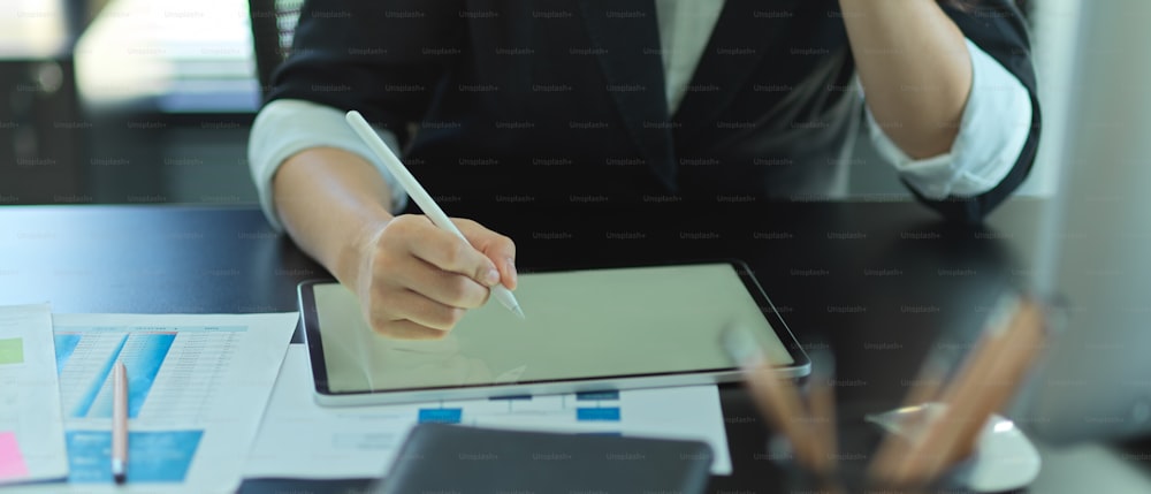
Input: Could you tell me how long the white paper sheet near (386, 427) is in the real world? In inches, please.
Output: 10.3 inches
Input: How far would I have to move to get from the digital tablet near (551, 339) to the white paper sheet near (386, 427) in a straight line? In inches, please.
Output: 5.7 inches
Input: What's the range from the camera to the white paper sheet near (386, 427)? In inches, please.
Output: 36.1 inches
Input: How long is the digital tablet near (551, 339), as best you can tell? In inches, please.
Output: 11.5 inches
Input: From where this photo was taken, how far away is the digital tablet near (551, 339)? In inches, please.
Output: 40.2 inches
